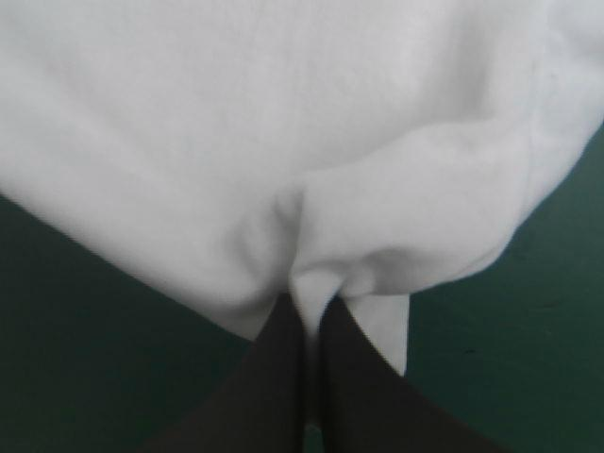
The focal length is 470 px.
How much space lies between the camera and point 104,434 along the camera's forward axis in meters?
0.205

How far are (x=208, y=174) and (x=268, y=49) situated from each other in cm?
4.3

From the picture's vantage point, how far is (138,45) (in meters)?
0.147

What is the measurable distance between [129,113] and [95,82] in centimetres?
1.4

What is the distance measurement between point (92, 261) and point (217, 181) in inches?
2.64

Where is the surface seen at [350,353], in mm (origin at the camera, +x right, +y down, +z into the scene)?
(9, 28, 88)

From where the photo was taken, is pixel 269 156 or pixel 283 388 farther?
pixel 269 156

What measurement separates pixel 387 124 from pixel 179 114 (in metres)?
0.066

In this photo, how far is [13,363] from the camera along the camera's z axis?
201 mm

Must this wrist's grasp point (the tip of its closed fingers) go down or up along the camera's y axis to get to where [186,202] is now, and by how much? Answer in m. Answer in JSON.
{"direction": "up", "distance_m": 0.033}

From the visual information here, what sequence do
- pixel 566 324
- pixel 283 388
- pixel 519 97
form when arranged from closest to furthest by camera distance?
pixel 283 388, pixel 519 97, pixel 566 324

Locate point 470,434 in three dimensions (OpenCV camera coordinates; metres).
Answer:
(0.022, 0.031, 0.063)

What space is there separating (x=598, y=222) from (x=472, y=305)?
0.047 metres

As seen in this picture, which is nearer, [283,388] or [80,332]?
[283,388]

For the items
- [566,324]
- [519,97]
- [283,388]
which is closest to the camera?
[283,388]

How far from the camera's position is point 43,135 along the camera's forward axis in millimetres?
151

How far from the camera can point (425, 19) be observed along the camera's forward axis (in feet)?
0.439

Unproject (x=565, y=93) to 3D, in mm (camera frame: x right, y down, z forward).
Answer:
(72, -30, 129)

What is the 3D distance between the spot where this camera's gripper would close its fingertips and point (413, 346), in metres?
0.064

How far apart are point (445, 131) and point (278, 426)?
9.4 centimetres

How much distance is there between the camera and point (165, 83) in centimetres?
14.9

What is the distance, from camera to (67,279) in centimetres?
18.4

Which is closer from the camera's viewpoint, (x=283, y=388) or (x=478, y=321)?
(x=283, y=388)

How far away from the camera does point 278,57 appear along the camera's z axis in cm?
14.3

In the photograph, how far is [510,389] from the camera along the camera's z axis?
0.550 ft

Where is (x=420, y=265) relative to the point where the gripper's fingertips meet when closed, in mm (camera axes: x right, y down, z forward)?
(31, -15, 6)

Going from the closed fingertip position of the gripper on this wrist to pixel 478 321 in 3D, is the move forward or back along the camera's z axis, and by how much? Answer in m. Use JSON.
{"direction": "forward", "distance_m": 0.040}
